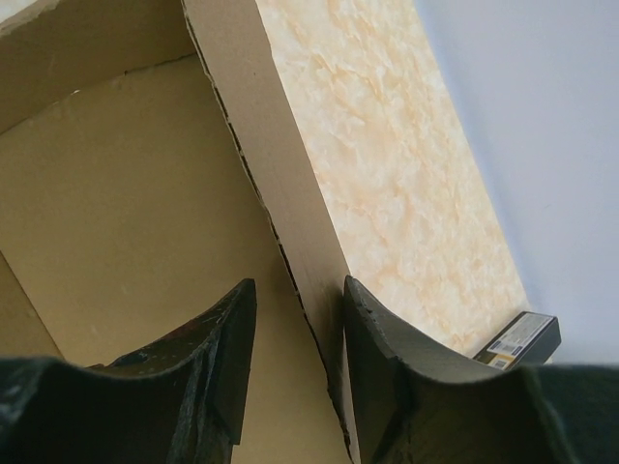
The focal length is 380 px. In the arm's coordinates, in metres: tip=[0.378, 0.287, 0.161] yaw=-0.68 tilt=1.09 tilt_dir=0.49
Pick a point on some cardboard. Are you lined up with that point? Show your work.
Cardboard: pixel (133, 217)
Where the gripper would land if lowered straight down: (299, 286)
Gap right in the image ≈ -0.046 m
Gap up in the image ≈ 0.031 m
Image right, in the arm's axes = (cos(yaw), sin(yaw)) = (cos(-0.68), sin(-0.68)) = (0.778, -0.629)
Image up, in the arm's axes = (-sin(yaw), cos(yaw)) = (0.629, 0.778)
Move = gap right × image right + gap up × image up = -0.046 × (0.778, -0.629) + 0.031 × (0.629, 0.778) = (-0.016, 0.053) m
Target = tip + move = (0.378, 0.287) + (-0.016, 0.053) = (0.362, 0.340) m
Distance to move = √((-0.016)² + 0.053²) = 0.055 m
Lined up (within 0.02 m)? 0.055 ≥ 0.02, so no
